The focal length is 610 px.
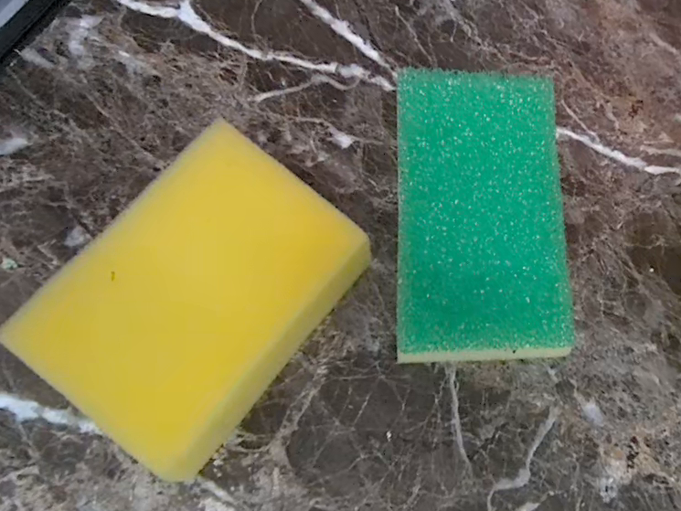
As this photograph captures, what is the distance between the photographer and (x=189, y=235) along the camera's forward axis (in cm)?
23.9

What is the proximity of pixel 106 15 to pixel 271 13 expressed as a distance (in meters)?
0.07

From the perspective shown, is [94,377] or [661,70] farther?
[661,70]

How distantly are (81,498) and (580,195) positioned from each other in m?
0.22

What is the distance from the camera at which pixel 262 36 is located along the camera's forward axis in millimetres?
300

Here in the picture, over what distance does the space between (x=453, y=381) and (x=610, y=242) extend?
9.1cm

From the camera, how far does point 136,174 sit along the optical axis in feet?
0.93

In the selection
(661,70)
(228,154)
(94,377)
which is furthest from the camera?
(661,70)

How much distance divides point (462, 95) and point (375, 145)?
0.04 meters

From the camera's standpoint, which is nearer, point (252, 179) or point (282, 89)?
point (252, 179)

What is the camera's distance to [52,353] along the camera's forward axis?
9.06 inches

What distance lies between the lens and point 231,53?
0.30m

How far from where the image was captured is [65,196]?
282 mm

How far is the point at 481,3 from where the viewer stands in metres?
0.30

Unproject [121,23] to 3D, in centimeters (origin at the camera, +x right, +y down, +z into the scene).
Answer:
(-8.9, -9.5, 30.6)

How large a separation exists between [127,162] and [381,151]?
0.10m

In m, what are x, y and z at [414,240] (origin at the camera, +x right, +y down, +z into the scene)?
(0.030, -0.006, 0.241)

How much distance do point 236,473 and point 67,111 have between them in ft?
0.51

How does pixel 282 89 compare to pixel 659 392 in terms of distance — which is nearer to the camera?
pixel 659 392

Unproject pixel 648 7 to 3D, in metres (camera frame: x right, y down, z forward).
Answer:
(0.160, -0.123, 0.293)

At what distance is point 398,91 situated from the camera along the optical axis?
28.6 cm

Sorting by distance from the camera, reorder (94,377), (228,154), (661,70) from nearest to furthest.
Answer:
(94,377)
(228,154)
(661,70)

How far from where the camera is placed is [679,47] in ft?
0.93
